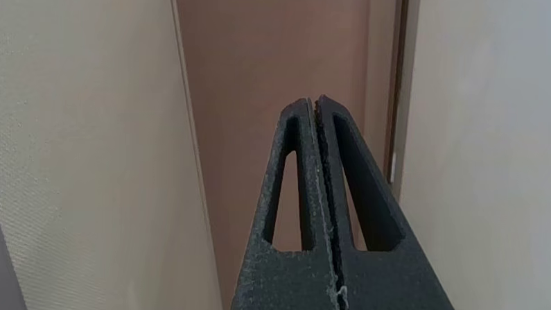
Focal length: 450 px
Pixel (429, 54) and pixel (502, 163): which one is nearer to the camera? Tell me briefly. Of pixel (429, 54) and pixel (502, 163), the shallower in depth is pixel (429, 54).
Pixel (474, 70) and pixel (532, 282): which one is nearer to the camera? Tell me briefly. Of pixel (474, 70) and pixel (532, 282), the shallower in depth is pixel (474, 70).
Find the distance between pixel (296, 59) and the camera. Tell me briefly. From where the picture was taken, pixel (296, 59) is about 59.2cm away.
In this picture, how far from the camera is pixel (295, 25)? Tell me briefly. The range from the camera to pixel (295, 25) is 56.8cm.
